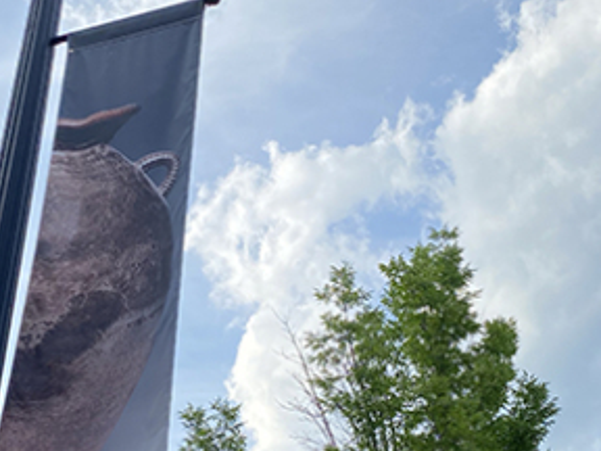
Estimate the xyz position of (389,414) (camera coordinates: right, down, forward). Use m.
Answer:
(1.11, 2.38, 12.03)

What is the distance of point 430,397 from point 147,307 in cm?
809

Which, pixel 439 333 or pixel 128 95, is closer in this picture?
pixel 128 95

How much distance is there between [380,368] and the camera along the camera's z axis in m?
12.7

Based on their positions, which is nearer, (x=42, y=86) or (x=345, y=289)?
(x=42, y=86)

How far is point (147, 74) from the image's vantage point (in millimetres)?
5217

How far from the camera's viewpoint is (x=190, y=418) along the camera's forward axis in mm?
12784

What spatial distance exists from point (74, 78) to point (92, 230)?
106cm

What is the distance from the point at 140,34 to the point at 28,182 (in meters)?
1.24

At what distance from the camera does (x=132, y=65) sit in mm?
5267

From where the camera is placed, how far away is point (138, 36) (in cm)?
536

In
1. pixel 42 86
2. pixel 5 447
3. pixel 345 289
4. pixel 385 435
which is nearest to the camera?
pixel 5 447

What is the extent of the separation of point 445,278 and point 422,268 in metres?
0.36

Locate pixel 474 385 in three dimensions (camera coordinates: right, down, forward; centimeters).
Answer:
(226, 208, 1248)

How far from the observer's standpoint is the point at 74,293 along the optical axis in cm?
439

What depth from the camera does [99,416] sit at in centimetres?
416

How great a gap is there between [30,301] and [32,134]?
859mm

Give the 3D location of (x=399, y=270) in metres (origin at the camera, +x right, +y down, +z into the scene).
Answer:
(1.46, 0.67, 14.28)

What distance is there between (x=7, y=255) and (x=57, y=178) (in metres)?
0.66

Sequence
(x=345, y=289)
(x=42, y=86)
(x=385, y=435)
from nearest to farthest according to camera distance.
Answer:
(x=42, y=86) → (x=385, y=435) → (x=345, y=289)

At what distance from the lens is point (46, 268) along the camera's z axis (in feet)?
14.7

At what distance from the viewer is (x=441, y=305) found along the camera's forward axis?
13.6 metres

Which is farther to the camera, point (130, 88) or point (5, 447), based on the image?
point (130, 88)
